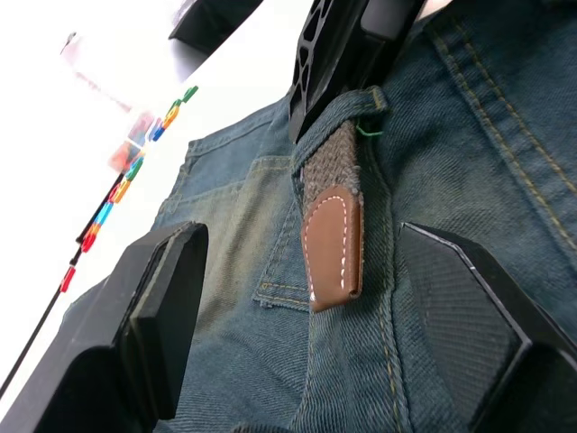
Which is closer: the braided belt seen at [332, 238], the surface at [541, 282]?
Of the braided belt seen at [332, 238] and the surface at [541, 282], the lower depth value goes to the surface at [541, 282].
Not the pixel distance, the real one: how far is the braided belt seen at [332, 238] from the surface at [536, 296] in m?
Measured point to point, the braided belt seen at [332, 238] and the surface at [536, 296] are 0.057 m apart.
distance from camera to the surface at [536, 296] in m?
The surface at [536, 296] has a depth from the camera of 0.085 m.
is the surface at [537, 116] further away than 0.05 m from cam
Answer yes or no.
Yes
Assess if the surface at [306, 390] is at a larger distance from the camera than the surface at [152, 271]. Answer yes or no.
Yes
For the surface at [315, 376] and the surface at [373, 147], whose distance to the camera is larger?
Ranking the surface at [315, 376] and the surface at [373, 147] by depth, the farther comes out as the surface at [373, 147].
